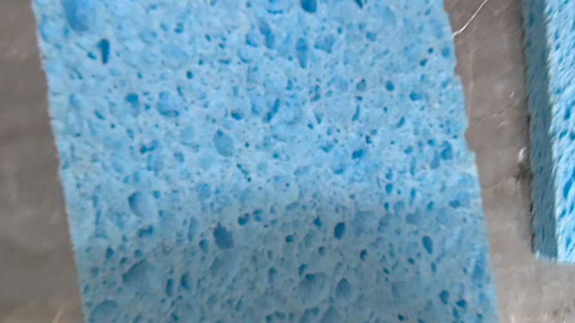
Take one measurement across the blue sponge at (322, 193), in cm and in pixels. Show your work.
True span ≈ 7.2 cm
Endpoints: (72, 238), (474, 167)
Apparent span = √((474 - 72)² + (238 - 167)²) = 408 px
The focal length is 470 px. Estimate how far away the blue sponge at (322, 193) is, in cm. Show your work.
Depth = focal length · true span / apparent span = 470 · 7.2 / 408 = 8.3 cm
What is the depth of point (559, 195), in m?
0.156
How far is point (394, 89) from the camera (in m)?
0.084
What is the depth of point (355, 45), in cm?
8.4
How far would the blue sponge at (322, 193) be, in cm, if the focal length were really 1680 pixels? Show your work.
Depth = focal length · true span / apparent span = 1680 · 7.2 / 408 = 29.6 cm
